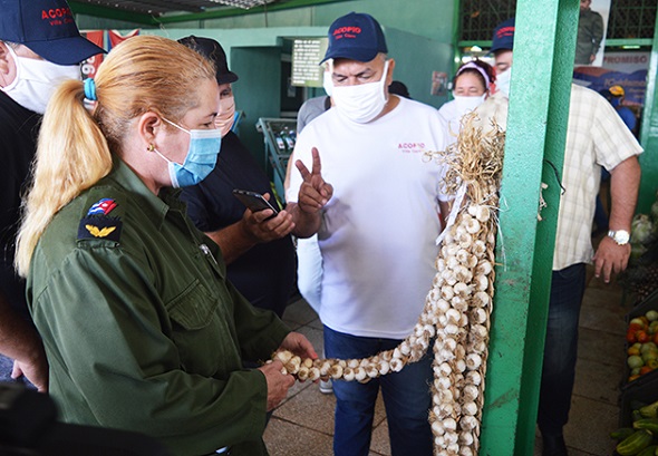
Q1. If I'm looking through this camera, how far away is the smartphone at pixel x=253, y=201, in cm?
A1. Roughly 264.0 cm from the viewpoint.

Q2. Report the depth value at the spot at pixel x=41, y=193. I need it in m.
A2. Close to 2.023 m.

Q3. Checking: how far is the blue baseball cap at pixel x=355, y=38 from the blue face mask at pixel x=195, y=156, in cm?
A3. Looks like 90.0 cm.

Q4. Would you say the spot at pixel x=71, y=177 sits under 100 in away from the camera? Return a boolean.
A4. true

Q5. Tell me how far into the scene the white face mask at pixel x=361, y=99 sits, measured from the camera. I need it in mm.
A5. I'd estimate 2825 mm.

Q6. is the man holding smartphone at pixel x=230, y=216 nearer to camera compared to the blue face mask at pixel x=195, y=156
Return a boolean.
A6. false

